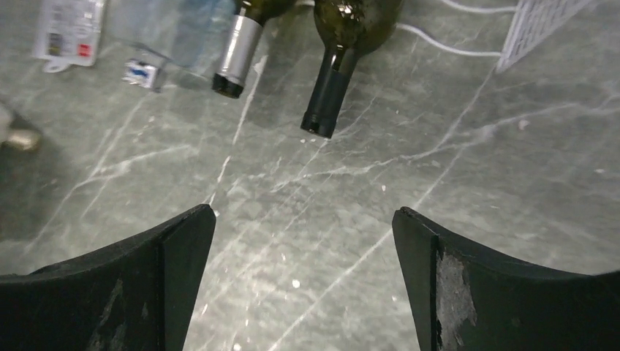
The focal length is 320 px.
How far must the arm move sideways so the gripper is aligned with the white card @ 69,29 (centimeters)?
Close to 28.0 cm to the left.

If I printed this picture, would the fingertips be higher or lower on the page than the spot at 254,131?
The fingertips are lower in the picture.

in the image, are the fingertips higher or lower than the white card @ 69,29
In the image, the fingertips appear lower than the white card @ 69,29.

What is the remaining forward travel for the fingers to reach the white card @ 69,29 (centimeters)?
The white card @ 69,29: 27.8 cm.

